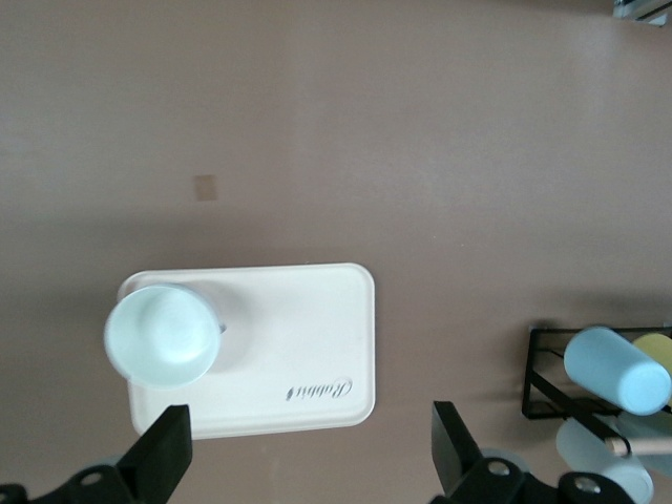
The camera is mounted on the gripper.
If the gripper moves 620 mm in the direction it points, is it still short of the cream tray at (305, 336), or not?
No.
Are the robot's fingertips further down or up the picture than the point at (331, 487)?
Up.
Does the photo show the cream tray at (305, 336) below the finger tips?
No.
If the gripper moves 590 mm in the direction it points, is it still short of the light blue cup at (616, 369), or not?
No.
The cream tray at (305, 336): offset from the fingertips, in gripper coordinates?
Left 0.034 m / down 0.071 m / forward 0.350 m.
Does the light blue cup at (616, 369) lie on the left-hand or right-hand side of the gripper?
Right.
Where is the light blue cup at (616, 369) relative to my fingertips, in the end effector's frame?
Right 0.299 m / down 0.077 m / forward 0.250 m.
